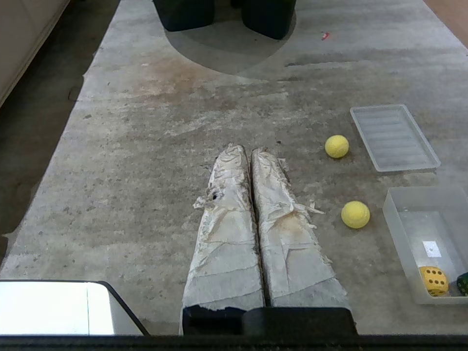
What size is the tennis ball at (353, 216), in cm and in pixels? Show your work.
Actual size ≈ 6.6 cm
Endpoints: (349, 227), (361, 202)
Size in pixels = √((361 - 349)² + (227 - 202)²) = 28 px
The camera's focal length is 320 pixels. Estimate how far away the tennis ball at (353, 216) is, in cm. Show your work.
Depth = focal length · actual size / size in pixels = 320 · 6.6 / 28 = 75.4 cm
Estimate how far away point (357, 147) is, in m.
0.92
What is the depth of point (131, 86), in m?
1.18
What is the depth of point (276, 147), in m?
0.94
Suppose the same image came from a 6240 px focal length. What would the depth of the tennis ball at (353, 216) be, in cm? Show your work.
Depth = focal length · actual size / size in pixels = 6240 · 6.6 / 28 = 1470.9 cm
